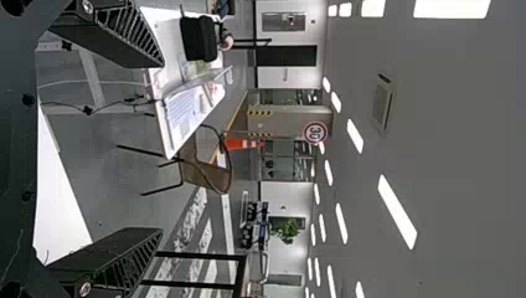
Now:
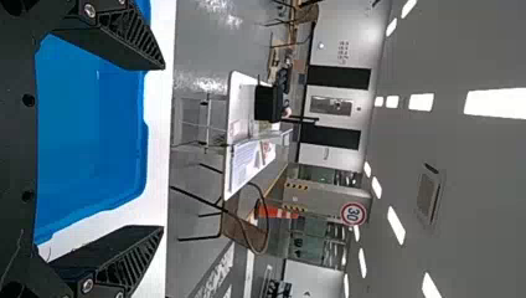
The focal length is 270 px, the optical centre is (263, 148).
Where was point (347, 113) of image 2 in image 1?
[302, 28]
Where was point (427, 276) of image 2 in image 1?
[382, 177]
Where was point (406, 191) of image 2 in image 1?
[362, 103]
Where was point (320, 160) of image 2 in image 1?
[280, 82]
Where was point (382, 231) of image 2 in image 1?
[343, 143]
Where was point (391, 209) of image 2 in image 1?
[350, 121]
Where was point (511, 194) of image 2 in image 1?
[453, 96]
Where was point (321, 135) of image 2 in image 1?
[278, 56]
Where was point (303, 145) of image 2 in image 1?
[260, 69]
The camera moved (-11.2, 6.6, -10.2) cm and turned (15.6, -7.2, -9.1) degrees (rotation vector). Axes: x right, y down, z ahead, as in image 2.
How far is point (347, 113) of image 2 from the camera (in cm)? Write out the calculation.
Match in image 1: (302, 28)
Lens distortion: small
With the camera's turn undone = (302, 28) rotated by (-15.6, 7.2, 9.1) degrees = (345, 116)
Shift in y = 116 − 113 = 3 px, too small to triangulate
Estimated depth ≈ 937.0 cm
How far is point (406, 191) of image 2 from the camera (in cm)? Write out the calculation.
Match in image 1: (362, 103)
Lens distortion: small
With the camera's turn undone = (362, 103) rotated by (-15.6, 7.2, 9.1) degrees = (403, 196)
Shift in y = 196 − 191 = 5 px, too small to triangulate
Estimated depth ≈ 508.8 cm
